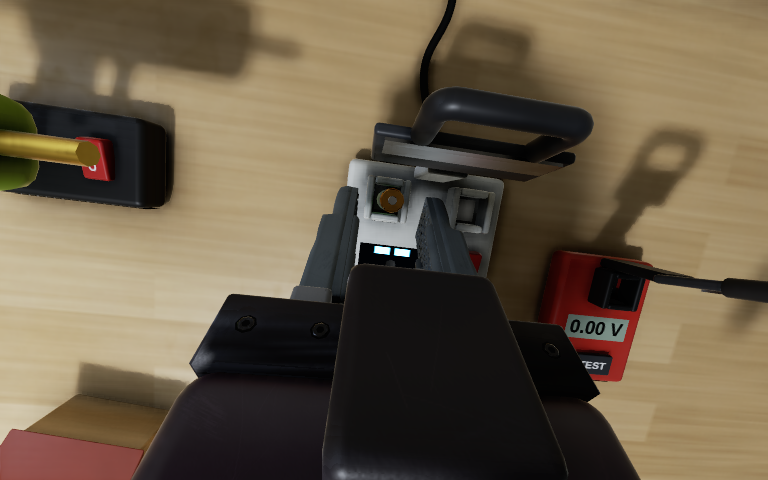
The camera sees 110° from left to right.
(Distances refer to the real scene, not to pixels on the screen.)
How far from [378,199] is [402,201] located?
0.91 inches

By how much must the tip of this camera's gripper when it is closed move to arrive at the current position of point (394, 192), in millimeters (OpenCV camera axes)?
(3, -11, -5)

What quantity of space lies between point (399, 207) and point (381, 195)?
0.012 meters

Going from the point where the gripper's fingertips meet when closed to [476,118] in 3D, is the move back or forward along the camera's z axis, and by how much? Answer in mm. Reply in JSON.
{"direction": "back", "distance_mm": 71}

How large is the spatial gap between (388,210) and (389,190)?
0.037ft

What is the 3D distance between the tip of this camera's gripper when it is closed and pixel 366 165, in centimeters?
5.7

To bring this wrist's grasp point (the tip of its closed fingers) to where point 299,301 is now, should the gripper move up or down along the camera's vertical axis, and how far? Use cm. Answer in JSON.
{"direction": "down", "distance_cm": 3.2}

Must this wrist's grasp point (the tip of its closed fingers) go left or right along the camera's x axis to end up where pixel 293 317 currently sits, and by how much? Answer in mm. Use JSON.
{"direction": "left", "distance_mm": 26}

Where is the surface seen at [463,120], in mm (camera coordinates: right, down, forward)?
(26, -39, 88)

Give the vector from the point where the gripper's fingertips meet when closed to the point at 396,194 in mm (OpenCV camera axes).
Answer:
(4, -10, -5)

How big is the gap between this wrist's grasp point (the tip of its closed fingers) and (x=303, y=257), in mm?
100

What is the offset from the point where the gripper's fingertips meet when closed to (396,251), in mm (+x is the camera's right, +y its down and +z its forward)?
(7, 25, 51)

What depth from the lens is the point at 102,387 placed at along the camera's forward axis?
228mm

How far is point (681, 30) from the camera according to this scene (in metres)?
0.214

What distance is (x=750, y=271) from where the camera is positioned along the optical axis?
25.3 centimetres

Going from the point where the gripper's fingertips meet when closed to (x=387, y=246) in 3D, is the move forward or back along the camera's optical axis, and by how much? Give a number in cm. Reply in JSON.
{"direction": "forward", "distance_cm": 4.9}

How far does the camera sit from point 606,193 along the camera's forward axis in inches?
9.11

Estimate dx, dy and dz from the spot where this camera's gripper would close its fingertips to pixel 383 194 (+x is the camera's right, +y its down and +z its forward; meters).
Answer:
(-0.003, -0.010, -0.005)

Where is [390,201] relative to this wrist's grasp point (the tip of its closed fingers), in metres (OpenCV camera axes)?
(0.001, -0.006, -0.006)

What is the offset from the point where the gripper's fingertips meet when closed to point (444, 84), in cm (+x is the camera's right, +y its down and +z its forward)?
(4.4, -10.4, 5.1)
